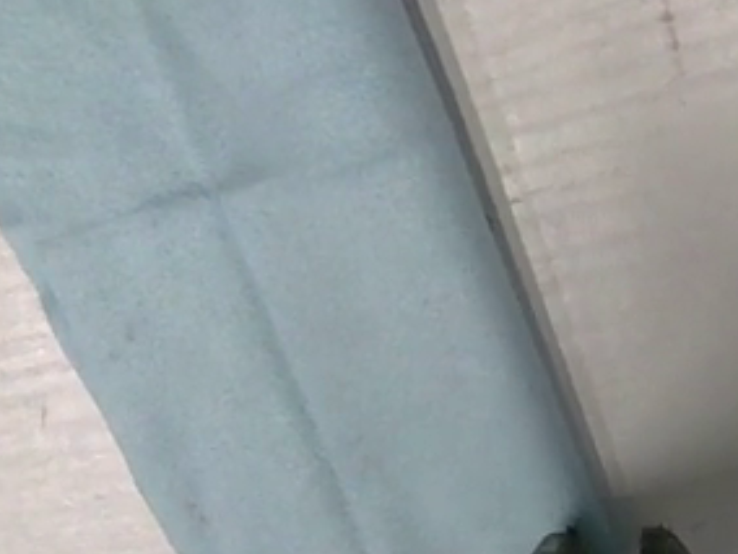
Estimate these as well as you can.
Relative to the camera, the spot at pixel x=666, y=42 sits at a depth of 13cm.
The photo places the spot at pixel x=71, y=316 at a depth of 17cm.
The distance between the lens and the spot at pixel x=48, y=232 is 17cm.
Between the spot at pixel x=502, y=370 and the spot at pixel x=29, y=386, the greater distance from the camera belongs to the spot at pixel x=29, y=386.
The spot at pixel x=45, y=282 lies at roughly 17cm from the camera.
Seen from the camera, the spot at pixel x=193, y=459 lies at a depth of 17cm.
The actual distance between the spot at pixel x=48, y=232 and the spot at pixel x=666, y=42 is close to 9cm.
